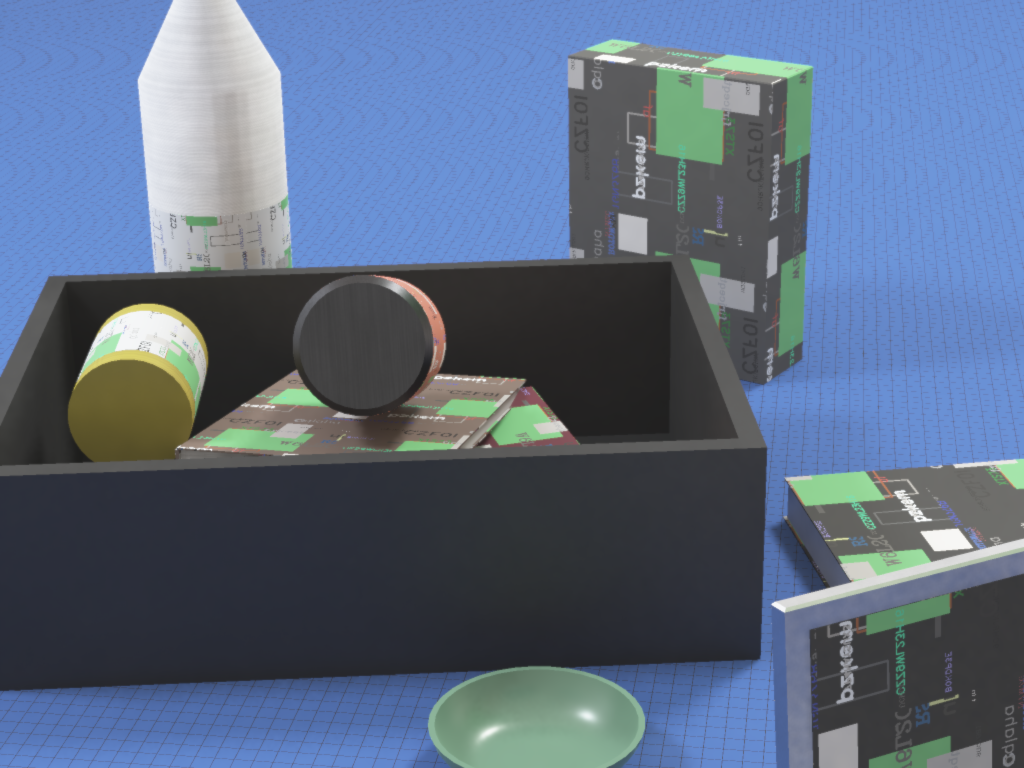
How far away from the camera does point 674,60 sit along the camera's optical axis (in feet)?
4.56

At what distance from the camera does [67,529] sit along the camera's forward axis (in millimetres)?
1014

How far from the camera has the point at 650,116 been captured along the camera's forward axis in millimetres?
1388

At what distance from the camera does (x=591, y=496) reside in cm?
102.1

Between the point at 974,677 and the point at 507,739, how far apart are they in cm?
34.7

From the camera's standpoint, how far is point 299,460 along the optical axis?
101.2cm

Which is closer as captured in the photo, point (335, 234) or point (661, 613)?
point (661, 613)

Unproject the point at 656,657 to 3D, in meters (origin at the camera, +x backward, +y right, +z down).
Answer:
(-1.058, 0.074, 0.141)

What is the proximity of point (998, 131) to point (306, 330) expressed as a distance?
43.82 inches

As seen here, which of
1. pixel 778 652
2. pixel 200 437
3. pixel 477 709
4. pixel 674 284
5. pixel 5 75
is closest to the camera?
pixel 778 652

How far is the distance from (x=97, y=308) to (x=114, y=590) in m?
0.29

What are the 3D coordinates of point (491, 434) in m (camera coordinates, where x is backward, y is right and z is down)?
(-1.177, -0.012, 0.029)

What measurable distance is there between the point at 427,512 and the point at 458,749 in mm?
121

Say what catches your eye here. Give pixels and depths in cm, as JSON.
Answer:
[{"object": "box", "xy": [699, 181], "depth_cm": 138.2}]

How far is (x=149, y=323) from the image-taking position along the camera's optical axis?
113.0 cm

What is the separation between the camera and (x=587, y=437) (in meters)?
1.32

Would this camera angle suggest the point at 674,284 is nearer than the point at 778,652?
No

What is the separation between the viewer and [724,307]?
4.603 ft
